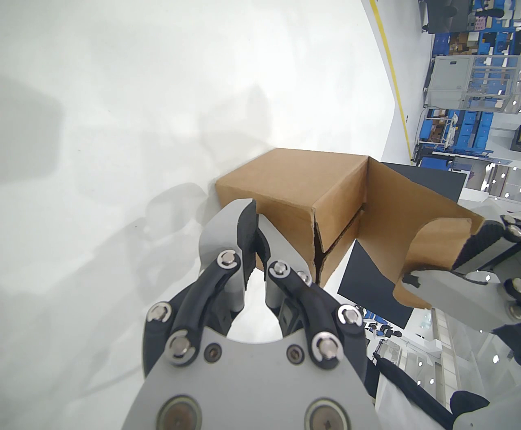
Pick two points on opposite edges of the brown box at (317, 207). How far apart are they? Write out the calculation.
Real size ~ 13.0 cm
Opposite edges: (241, 166), (426, 265)
Apparent size = sqrt((426 - 241)**2 + (265 - 166)**2) = 210 px
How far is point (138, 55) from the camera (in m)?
0.09
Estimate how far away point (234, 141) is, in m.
0.15
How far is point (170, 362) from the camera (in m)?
0.06
